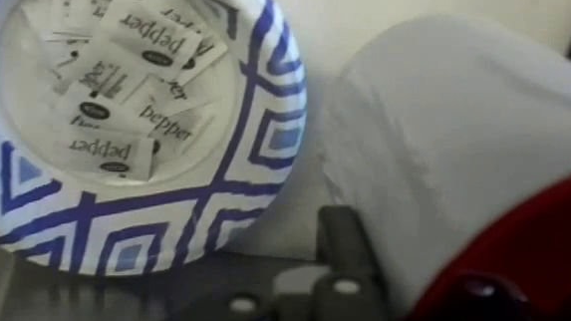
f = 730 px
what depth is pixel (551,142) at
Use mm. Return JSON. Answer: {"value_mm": 130}
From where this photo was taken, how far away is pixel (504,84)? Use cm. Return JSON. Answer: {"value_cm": 15.5}
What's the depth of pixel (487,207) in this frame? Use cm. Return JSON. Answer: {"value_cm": 12.8}
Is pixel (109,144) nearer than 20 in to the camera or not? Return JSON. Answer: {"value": true}
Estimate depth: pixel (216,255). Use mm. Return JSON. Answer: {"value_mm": 344}
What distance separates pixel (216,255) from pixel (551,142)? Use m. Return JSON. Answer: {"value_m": 0.233}
